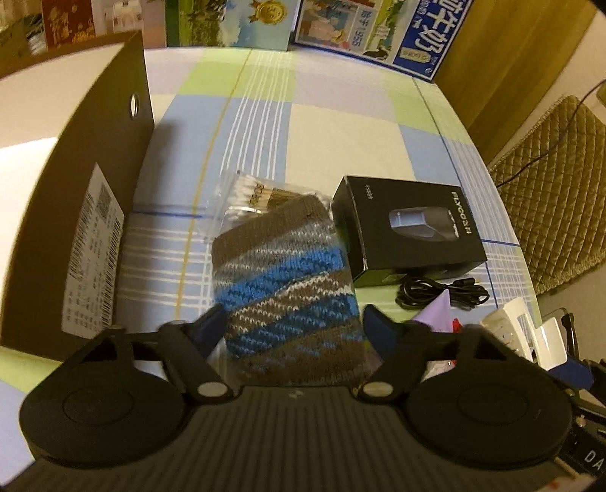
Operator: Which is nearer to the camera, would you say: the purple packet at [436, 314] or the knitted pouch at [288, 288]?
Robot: knitted pouch
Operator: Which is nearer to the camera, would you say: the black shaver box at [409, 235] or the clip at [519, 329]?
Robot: clip
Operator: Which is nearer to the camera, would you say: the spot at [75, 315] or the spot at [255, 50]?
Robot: spot at [75, 315]
